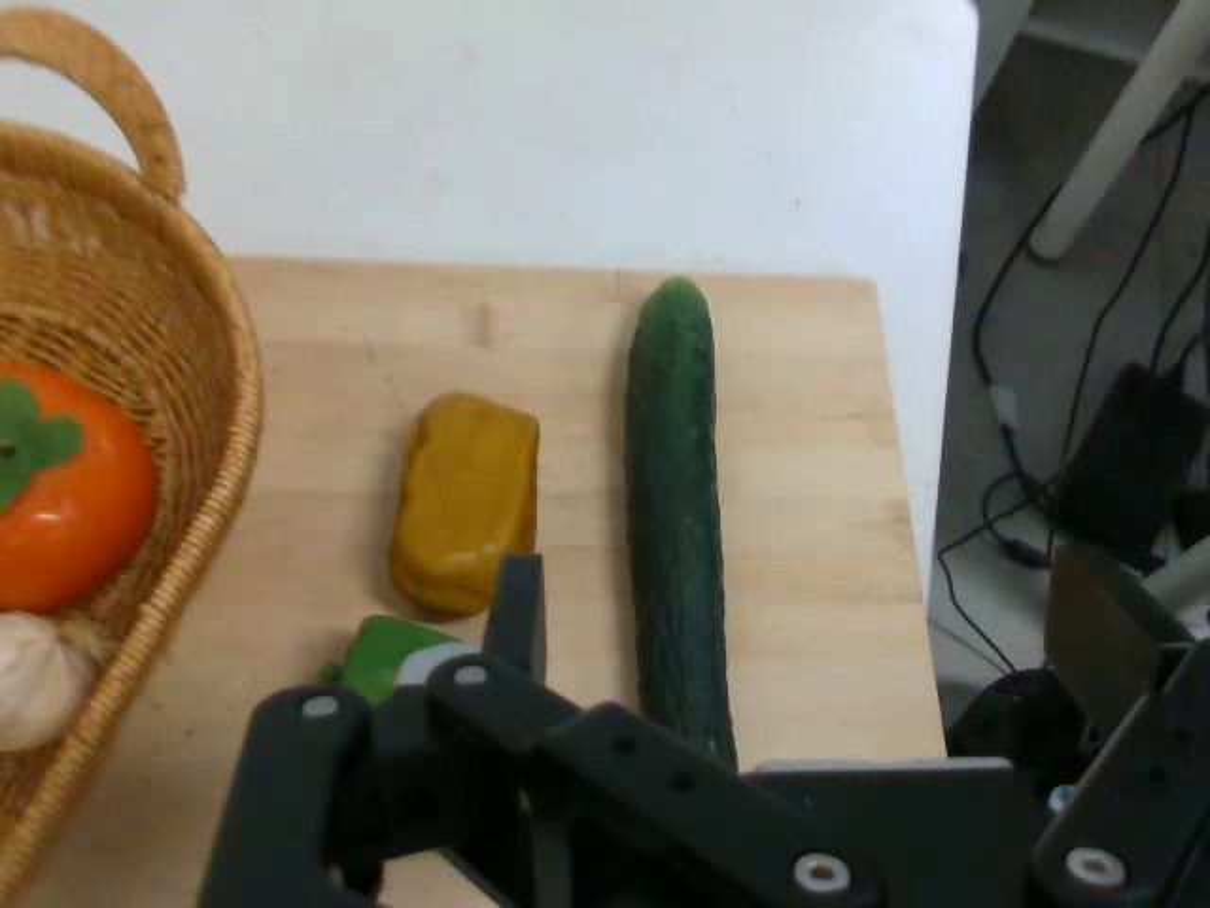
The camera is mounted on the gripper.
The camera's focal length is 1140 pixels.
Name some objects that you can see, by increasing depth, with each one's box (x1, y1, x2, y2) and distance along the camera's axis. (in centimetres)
garlic bulb: [0, 613, 96, 751], 38.4 cm
green vegetable: [320, 615, 456, 706], 38.7 cm
orange persimmon: [0, 365, 157, 613], 39.3 cm
green cucumber: [626, 278, 737, 768], 44.9 cm
wooden cutting board: [26, 261, 943, 908], 46.7 cm
wicker basket: [0, 9, 261, 902], 49.2 cm
black power adapter: [1057, 363, 1210, 569], 116.3 cm

